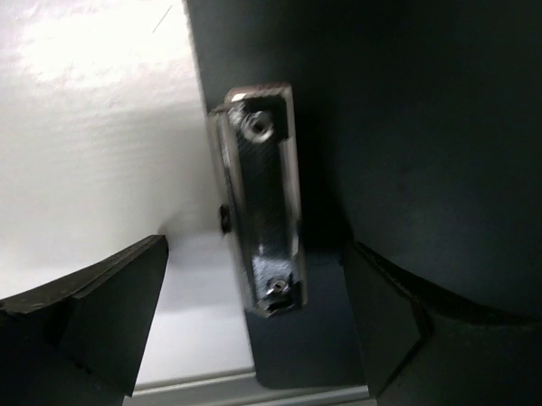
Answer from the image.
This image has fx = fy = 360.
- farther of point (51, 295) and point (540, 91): point (540, 91)
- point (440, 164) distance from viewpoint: 138 mm
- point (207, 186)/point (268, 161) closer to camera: point (268, 161)
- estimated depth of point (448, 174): 140 mm
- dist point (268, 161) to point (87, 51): 72 mm
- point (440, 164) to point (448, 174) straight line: 6 mm
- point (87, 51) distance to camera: 119 mm
